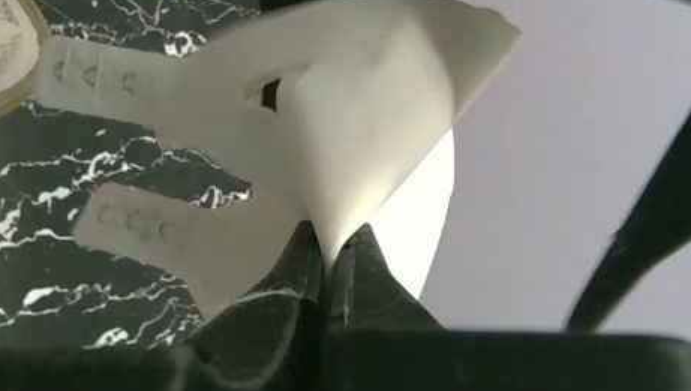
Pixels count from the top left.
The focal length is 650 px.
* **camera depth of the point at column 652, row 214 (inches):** 4.8
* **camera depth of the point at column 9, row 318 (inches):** 17.8
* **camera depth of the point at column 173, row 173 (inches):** 24.0
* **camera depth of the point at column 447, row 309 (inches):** 30.4
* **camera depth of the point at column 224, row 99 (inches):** 6.2
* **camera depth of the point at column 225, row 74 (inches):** 6.2
